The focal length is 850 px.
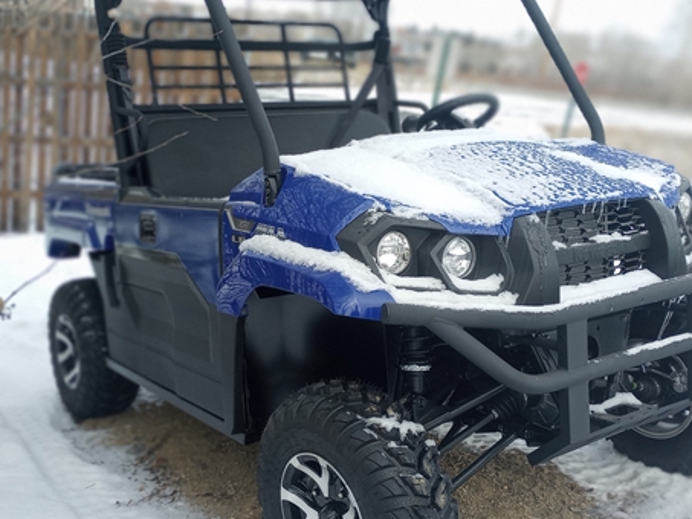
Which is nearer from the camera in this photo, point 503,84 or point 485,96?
point 485,96

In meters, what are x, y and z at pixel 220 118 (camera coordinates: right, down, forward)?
(-0.57, -0.65, 3.88)

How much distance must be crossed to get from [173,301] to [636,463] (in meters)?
2.10

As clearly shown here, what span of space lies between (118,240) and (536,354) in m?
1.91

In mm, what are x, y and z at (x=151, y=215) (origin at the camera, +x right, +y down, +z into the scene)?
(-771, -173, 3358)

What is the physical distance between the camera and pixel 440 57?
9.35 meters

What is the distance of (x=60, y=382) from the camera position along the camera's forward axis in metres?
4.27

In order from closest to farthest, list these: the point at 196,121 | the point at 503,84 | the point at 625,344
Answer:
1. the point at 625,344
2. the point at 196,121
3. the point at 503,84

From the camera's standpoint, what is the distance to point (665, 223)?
2.71 metres

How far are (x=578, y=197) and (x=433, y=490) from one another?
3.13ft

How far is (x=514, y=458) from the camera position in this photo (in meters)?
3.69

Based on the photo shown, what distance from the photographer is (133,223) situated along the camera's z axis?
3.50m

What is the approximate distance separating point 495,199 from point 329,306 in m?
0.58

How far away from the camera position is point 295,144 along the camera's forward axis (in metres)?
4.04

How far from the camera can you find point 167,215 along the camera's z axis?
10.6 ft

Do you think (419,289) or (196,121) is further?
(196,121)

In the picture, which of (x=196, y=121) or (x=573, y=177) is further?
(x=196, y=121)

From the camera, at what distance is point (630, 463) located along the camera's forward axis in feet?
12.2

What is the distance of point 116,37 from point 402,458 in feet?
7.54

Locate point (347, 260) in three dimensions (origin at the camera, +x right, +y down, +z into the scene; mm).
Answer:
(4, 2, 2321)

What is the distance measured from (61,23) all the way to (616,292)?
295 inches

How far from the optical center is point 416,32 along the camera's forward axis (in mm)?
9829

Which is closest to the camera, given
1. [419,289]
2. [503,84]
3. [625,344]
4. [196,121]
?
[419,289]
